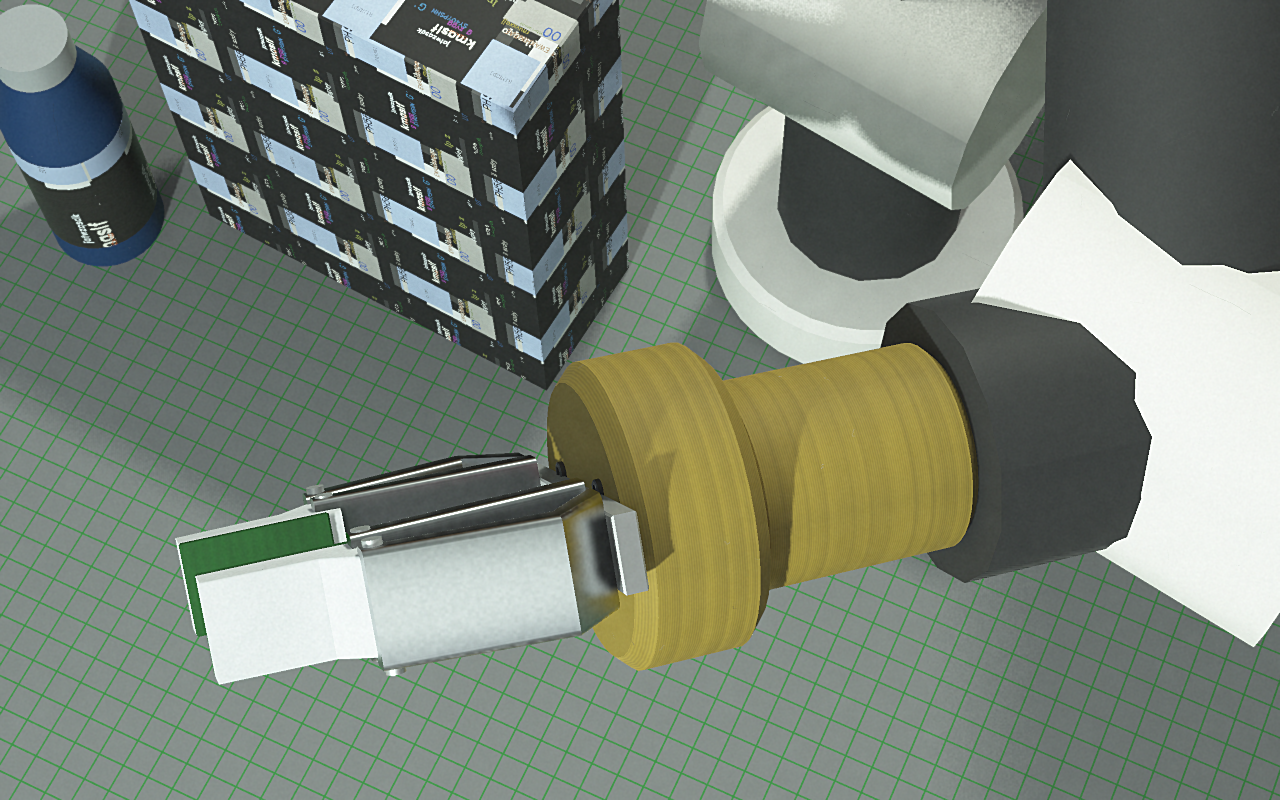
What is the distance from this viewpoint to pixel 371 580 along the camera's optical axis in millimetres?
457

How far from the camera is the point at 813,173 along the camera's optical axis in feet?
2.577

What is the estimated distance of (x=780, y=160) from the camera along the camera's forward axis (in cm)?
85.8

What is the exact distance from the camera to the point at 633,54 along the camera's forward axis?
3.033 ft

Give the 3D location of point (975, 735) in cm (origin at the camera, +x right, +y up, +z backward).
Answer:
(12.4, -12.4, -78.8)

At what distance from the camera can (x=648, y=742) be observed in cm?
78.8

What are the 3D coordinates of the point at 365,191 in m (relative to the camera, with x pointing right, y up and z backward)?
(-0.101, 0.077, -0.786)

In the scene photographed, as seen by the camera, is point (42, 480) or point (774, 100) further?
point (42, 480)

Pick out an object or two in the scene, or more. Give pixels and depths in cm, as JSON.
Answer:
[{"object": "bottle", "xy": [74, 141], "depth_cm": 80.2}]

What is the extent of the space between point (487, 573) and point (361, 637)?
1.27 inches

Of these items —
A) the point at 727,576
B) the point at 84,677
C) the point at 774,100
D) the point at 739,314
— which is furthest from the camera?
the point at 739,314

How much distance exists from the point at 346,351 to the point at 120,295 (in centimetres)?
9.8

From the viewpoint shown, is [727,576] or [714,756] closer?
[727,576]

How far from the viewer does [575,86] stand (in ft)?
2.347

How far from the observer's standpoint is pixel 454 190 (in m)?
0.745

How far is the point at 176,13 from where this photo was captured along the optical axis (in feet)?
2.448

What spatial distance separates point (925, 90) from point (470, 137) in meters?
0.150

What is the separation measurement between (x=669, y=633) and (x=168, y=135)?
0.491 meters
